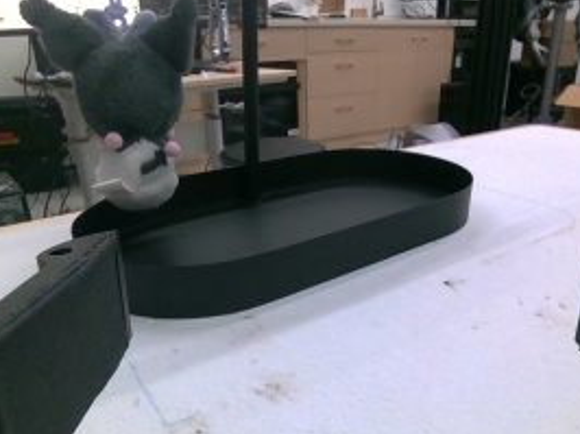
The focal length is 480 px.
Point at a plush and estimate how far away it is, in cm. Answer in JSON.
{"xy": [127, 66], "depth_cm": 27.2}
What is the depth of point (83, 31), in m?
0.273
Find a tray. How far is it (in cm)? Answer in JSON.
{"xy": [347, 208], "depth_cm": 38.4}
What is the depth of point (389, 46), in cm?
308.6
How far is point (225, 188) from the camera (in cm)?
38.2
